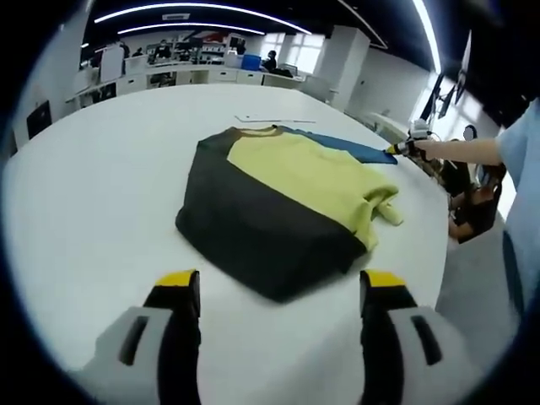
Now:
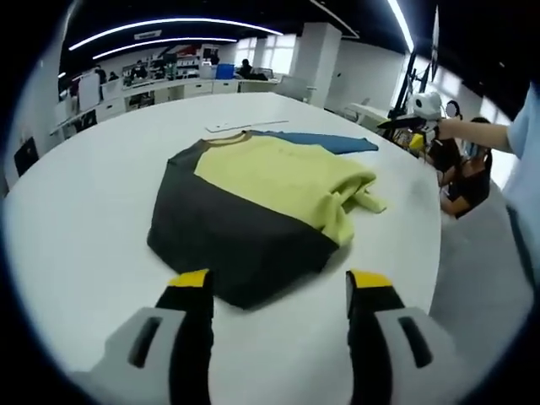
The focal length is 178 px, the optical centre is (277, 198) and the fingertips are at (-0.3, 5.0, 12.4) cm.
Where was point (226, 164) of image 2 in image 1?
[259, 156]
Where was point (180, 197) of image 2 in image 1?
[213, 182]
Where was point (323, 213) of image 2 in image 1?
[359, 218]
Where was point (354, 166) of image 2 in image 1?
[380, 178]
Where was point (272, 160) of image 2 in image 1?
[303, 159]
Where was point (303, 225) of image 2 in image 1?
[340, 227]
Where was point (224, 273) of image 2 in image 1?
[256, 266]
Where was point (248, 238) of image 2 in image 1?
[287, 232]
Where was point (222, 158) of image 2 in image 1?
[255, 149]
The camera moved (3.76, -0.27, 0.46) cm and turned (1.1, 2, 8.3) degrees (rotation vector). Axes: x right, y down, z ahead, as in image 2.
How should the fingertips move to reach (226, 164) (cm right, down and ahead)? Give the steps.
Same point in image 1: (259, 156)
Lens distortion: too large to triangulate
Depth by eye ~ 30.0 cm
Right of the camera ~ -9.0 cm
Down from the camera ~ -5.9 cm
Offset = (right, down, depth) - fingertips = (-9.0, -5.9, 30.0) - (-0.3, 5.0, 12.4) = (-8.7, -10.9, 17.6) cm
If I closed now, would that point be between the fingertips? no
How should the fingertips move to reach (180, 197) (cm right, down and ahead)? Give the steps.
Same point in image 1: (213, 182)
Lens distortion: too large to triangulate
Depth by eye ~ 21.9 cm
Right of the camera ~ -13.4 cm
Down from the camera ~ -0.1 cm
Offset = (right, down, depth) - fingertips = (-13.4, -0.1, 21.9) - (-0.3, 5.0, 12.4) = (-13.1, -5.1, 9.5) cm
If I closed now, would that point be between the fingertips? no
